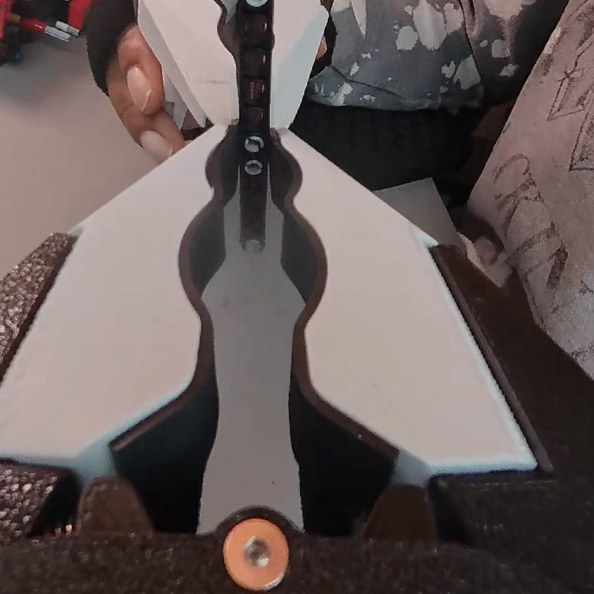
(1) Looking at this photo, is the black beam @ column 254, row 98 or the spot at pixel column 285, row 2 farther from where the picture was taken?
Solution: spot at pixel column 285, row 2
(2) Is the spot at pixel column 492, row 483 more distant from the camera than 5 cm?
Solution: Yes
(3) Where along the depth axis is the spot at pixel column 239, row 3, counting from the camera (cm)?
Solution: 11.5
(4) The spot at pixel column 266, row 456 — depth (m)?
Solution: 0.238
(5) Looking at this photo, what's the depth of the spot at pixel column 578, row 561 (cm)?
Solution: 6.3
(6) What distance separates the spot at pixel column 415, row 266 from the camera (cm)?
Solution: 9.3
